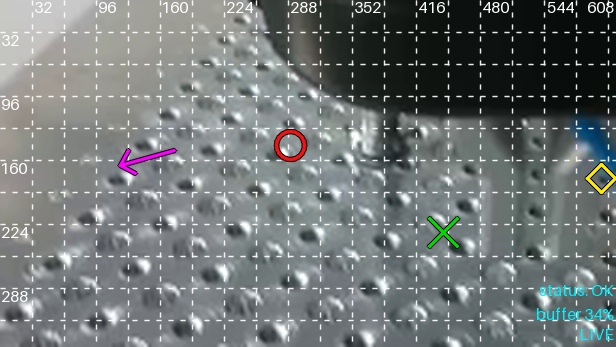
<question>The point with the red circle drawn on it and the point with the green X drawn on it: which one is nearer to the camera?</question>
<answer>point with the green X drawn on it</answer>
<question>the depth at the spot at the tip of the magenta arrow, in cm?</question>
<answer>29.9</answer>
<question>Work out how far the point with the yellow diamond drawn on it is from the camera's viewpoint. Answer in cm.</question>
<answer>27.4</answer>
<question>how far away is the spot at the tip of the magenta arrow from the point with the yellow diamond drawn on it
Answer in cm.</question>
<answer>14.1</answer>
